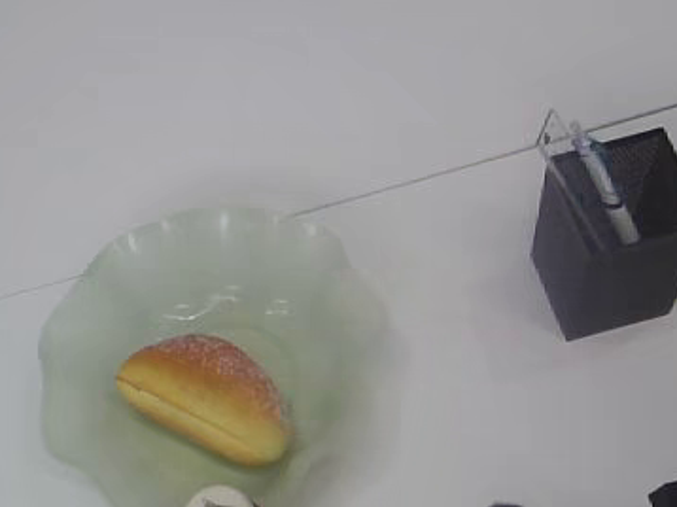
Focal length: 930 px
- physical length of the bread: 10.7 cm
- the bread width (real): 6.1 cm
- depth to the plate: 63.1 cm
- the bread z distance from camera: 55.0 cm
